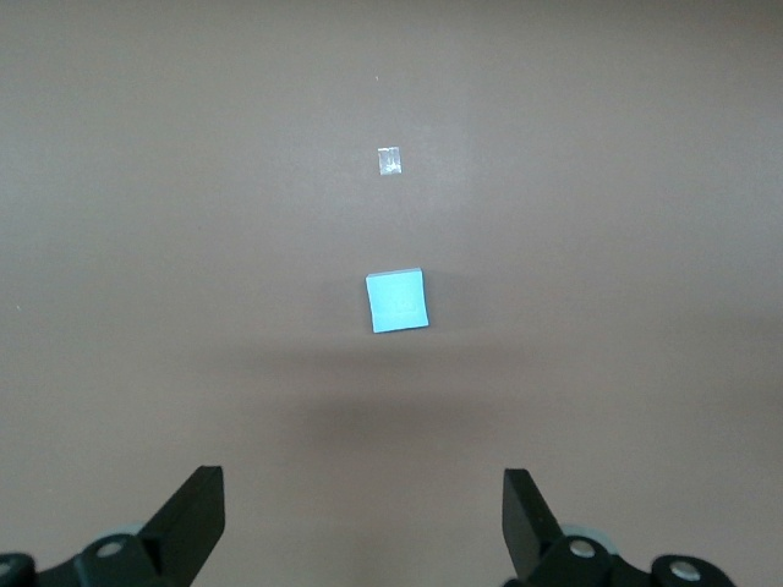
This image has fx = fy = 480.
the blue block at column 398, row 308 axial distance ahead of gripper ... 347 mm
Wrist camera up/down from the gripper's centerline toward the blue block at column 398, row 308 ... up
the blue block at column 398, row 308 lateral offset from jaws ... right 13 mm
